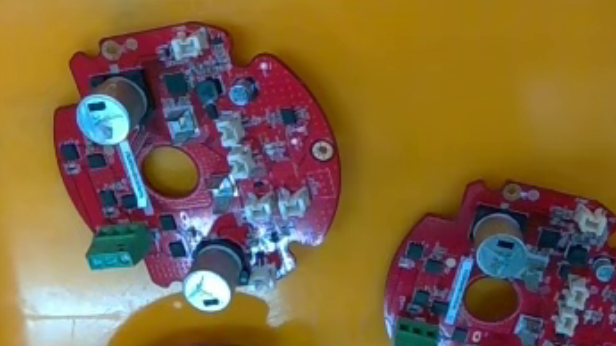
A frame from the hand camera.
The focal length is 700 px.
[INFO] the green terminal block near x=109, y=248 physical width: 0.020 m
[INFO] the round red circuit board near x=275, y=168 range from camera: 0.218 m
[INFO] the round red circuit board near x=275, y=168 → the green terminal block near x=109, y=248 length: 0.060 m
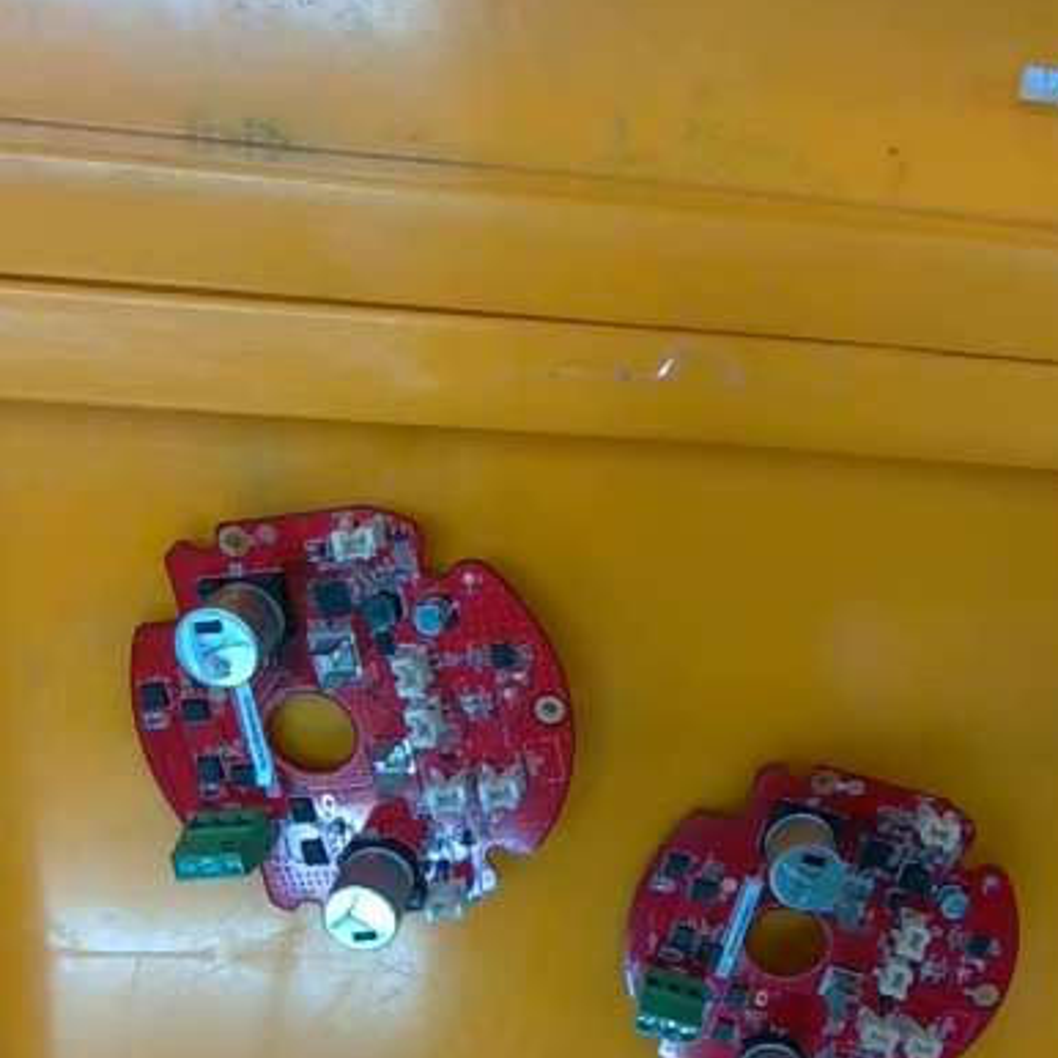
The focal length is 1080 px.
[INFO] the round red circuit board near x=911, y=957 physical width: 0.091 m
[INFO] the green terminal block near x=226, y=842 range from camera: 0.220 m
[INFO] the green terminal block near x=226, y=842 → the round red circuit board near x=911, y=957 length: 0.154 m
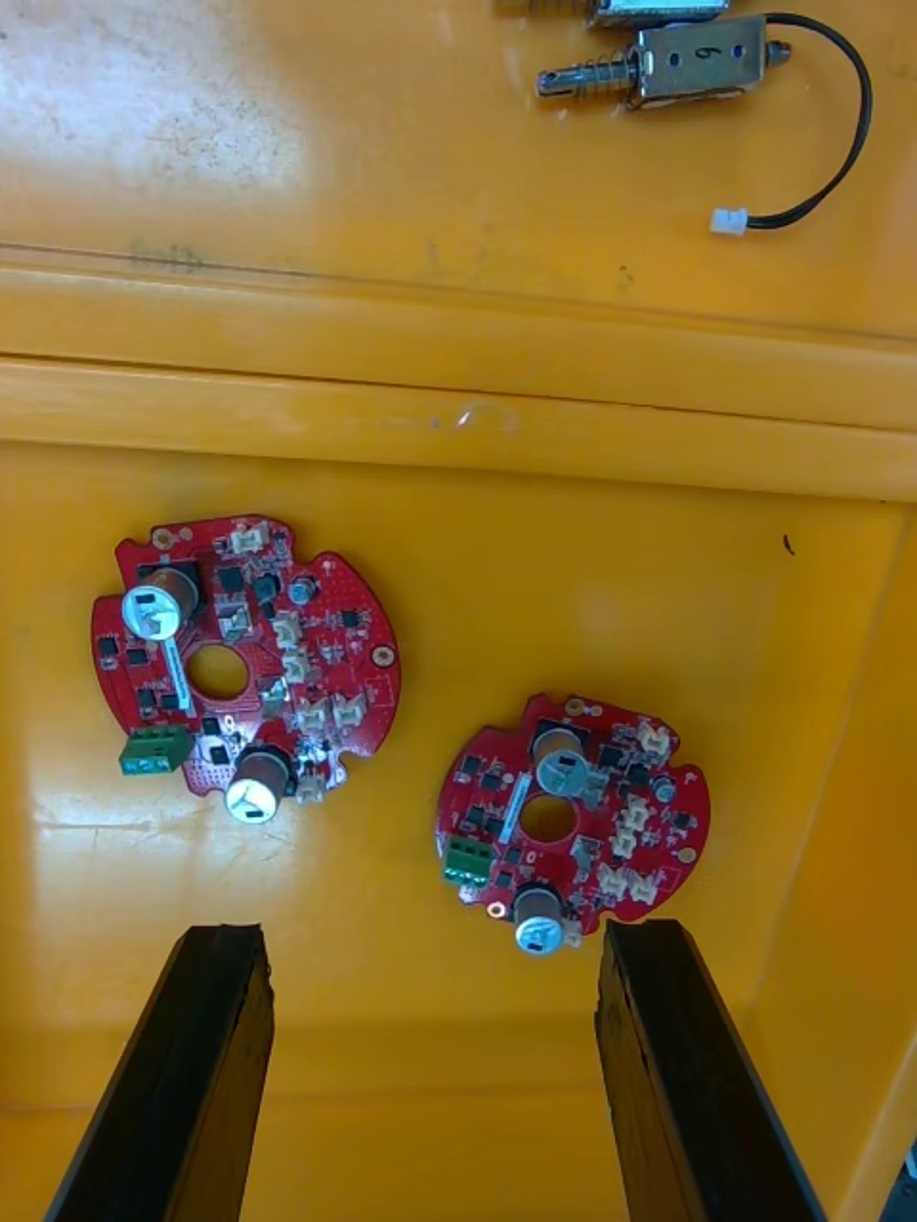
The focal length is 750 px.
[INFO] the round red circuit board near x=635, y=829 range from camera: 0.249 m
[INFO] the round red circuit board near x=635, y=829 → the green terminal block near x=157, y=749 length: 0.154 m
